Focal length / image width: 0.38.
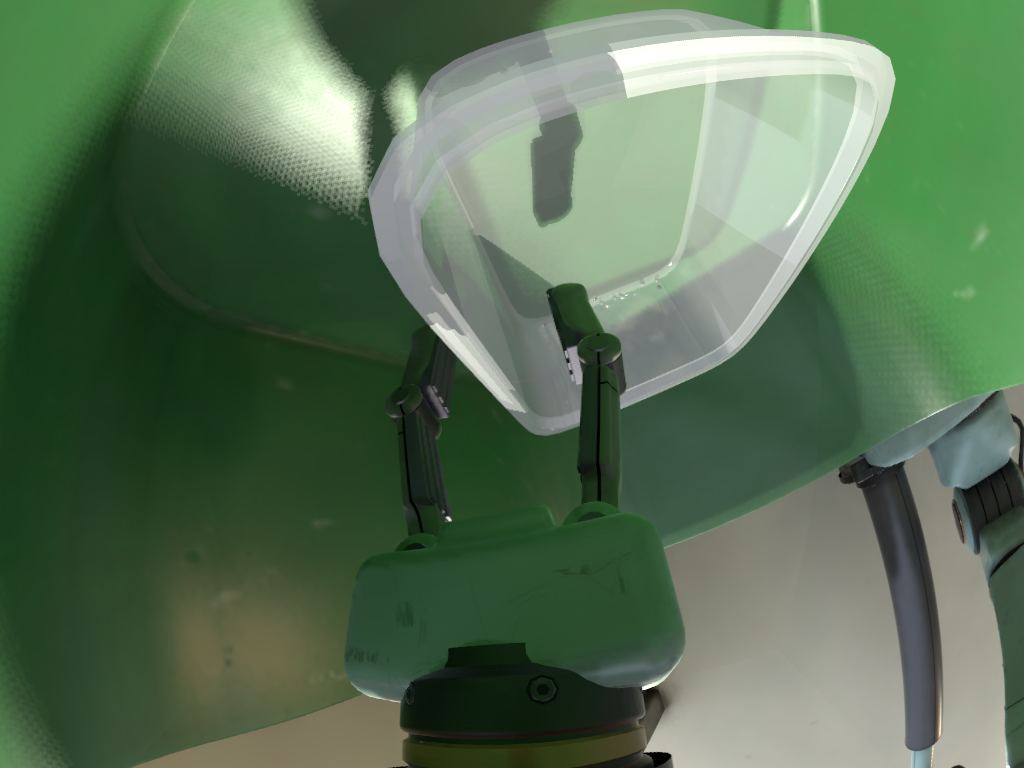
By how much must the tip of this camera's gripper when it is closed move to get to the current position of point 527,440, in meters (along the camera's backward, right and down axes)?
(-0.132, 0.014, 0.051)

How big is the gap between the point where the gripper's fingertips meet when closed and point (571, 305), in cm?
2.7

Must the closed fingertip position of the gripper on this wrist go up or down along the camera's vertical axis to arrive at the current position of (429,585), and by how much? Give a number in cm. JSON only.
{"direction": "down", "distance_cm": 4.5}

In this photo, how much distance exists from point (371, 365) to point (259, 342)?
2.28 inches

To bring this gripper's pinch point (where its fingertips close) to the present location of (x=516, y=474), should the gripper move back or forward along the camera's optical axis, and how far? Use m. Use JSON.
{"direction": "forward", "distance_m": 0.118}

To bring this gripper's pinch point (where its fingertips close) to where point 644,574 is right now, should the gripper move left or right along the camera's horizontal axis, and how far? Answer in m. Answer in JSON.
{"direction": "right", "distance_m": 0.022}

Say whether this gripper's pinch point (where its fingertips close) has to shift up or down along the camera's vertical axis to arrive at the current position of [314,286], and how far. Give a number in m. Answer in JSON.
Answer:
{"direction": "up", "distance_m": 0.022}

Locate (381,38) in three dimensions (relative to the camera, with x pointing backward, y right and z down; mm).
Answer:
(-61, -30, -78)

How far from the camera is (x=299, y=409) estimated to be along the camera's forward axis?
0.140m

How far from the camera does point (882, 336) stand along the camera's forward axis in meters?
0.156

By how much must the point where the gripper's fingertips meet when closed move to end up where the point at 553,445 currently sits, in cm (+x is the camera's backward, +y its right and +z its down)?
(-13.8, 3.2, 5.5)

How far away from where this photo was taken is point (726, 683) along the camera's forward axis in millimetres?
415

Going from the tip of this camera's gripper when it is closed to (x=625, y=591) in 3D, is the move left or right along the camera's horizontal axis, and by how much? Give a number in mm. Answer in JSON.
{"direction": "right", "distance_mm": 19}

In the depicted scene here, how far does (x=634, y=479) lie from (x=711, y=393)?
0.079 metres

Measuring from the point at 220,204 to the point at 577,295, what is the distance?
11.4 cm

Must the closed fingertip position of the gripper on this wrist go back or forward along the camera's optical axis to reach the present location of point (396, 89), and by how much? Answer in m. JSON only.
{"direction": "back", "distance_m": 0.054}

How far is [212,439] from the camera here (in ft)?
0.344

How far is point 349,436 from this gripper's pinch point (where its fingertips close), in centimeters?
7.9

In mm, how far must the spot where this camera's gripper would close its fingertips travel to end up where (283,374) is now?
88

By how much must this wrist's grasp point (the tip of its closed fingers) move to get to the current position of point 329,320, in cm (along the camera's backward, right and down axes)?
(-1.8, -7.1, -1.3)
